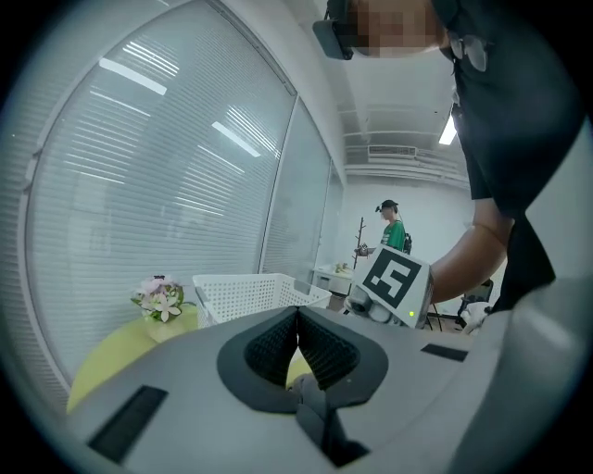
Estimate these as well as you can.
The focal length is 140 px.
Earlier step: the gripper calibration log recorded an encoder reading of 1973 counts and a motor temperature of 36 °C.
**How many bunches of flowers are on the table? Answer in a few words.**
One bunch

**From where this photo was taken, how far away is the basket seen at x=248, y=294? Answer in mm.**
490 millimeters

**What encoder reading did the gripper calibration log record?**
The log recorded an encoder reading of 1973 counts.

**closer to camera: the spot at pixel x=212, y=202 or the spot at pixel x=304, y=273?**
the spot at pixel x=212, y=202

**What's the distance to the spot at pixel x=209, y=313 from the camera position? Answer in mm.**
206 millimeters

**Need depth of the spot at pixel x=300, y=119 from the camera. Answer in mm.**
1071 millimeters

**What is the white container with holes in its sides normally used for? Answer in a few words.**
Holding or carrying items

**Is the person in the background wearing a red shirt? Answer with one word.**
No

